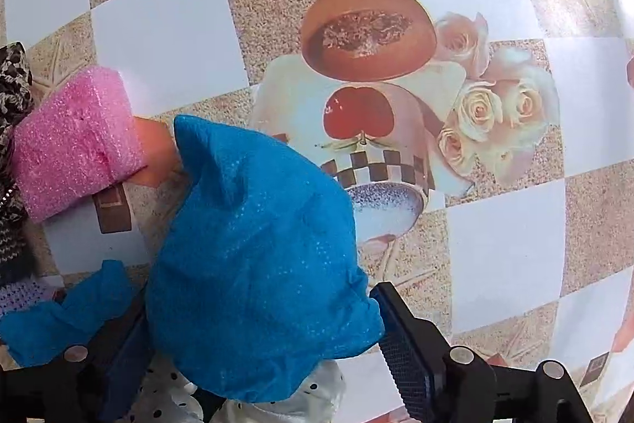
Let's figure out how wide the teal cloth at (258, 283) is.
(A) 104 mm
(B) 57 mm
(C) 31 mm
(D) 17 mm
(B)
